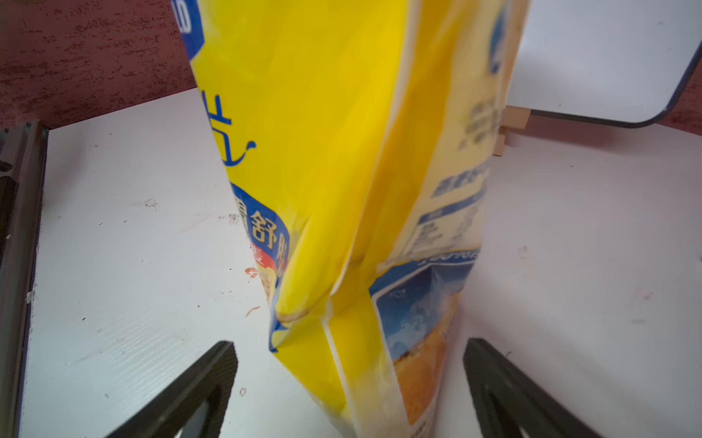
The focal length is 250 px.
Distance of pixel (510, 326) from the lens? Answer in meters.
0.181 m

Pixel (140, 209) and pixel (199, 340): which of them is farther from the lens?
pixel (140, 209)

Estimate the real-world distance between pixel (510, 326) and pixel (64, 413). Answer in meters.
0.306 m

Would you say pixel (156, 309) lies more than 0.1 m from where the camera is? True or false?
true

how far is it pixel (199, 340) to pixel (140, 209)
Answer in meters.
0.186 m

